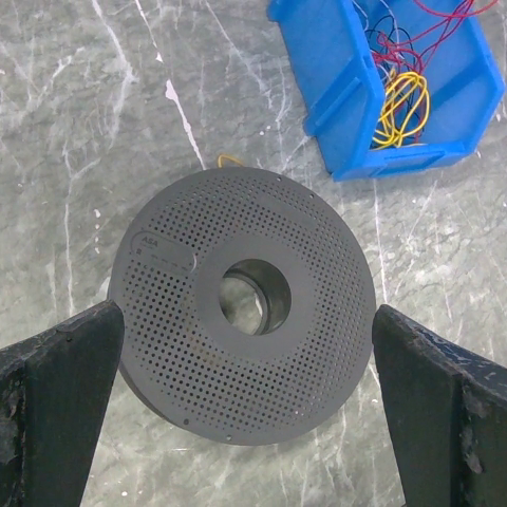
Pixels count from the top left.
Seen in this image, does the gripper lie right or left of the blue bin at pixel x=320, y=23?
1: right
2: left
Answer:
2
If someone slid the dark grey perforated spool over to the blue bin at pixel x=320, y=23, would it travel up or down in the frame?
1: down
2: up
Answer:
2
